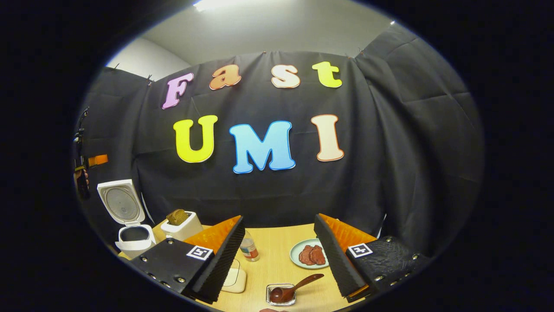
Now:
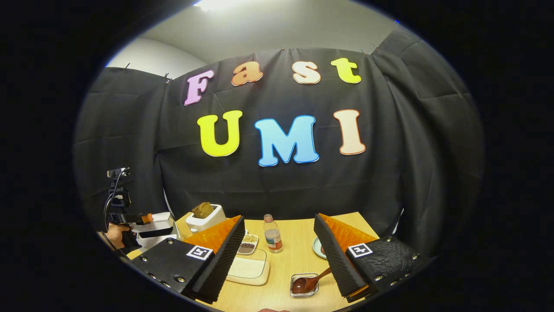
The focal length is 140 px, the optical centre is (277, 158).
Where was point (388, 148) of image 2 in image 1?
[368, 153]
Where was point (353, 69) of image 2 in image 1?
[334, 73]
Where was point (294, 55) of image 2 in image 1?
[276, 58]
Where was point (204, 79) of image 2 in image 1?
[183, 82]
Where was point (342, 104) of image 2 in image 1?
[320, 109]
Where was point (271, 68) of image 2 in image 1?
[250, 71]
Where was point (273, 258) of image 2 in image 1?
[249, 267]
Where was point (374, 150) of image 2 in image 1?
[353, 156]
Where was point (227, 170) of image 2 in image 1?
[202, 177]
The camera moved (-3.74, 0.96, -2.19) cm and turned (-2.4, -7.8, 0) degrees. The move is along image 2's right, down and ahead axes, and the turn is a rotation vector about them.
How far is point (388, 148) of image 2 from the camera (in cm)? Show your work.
Same point in image 1: (368, 153)
Lens distortion: too large to triangulate
Depth by eye ~ 66.9 cm
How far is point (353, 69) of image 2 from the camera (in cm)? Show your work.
Same point in image 1: (334, 73)
Lens distortion: too large to triangulate
Depth by eye ~ 72.7 cm
